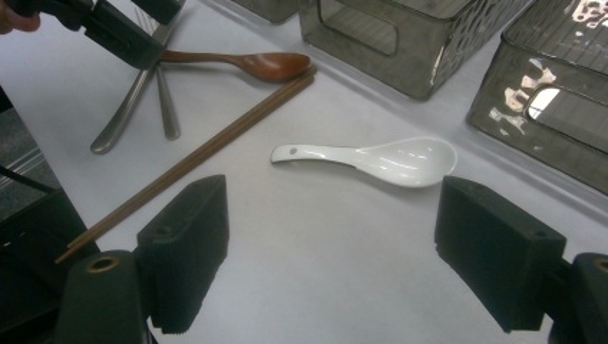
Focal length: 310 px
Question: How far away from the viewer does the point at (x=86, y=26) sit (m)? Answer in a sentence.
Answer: By my estimate, the point at (x=86, y=26) is 0.180 m from the camera.

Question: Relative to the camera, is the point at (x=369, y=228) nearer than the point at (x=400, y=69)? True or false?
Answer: true

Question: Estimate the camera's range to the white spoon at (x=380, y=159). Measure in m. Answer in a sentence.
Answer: Along the camera's viewing axis, the white spoon at (x=380, y=159) is 0.228 m out.

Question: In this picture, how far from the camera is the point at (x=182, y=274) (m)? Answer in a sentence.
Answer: The picture puts the point at (x=182, y=274) at a depth of 0.067 m.

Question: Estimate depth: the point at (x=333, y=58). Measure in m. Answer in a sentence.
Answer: From the viewpoint of this photo, the point at (x=333, y=58) is 0.306 m away.

